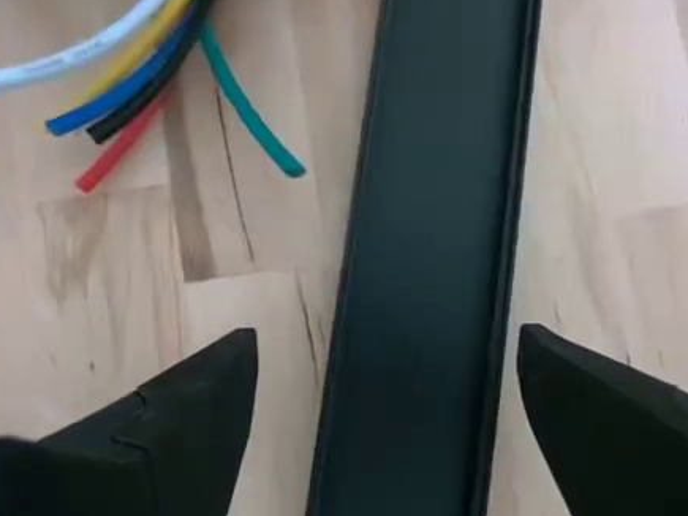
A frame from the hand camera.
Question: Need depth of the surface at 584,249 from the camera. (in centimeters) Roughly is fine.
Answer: 16

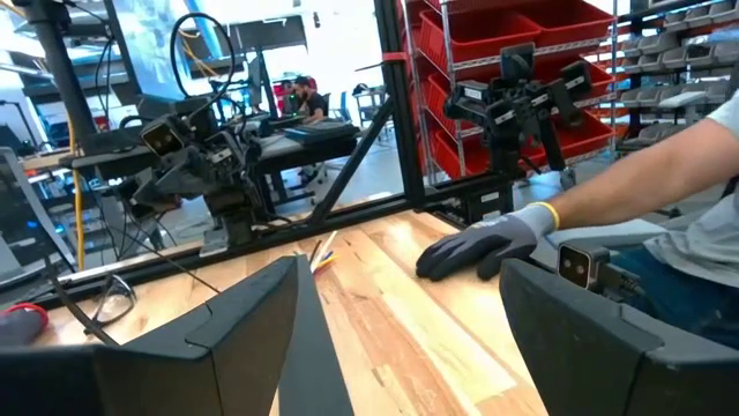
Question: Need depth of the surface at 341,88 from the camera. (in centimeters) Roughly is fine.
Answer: 450

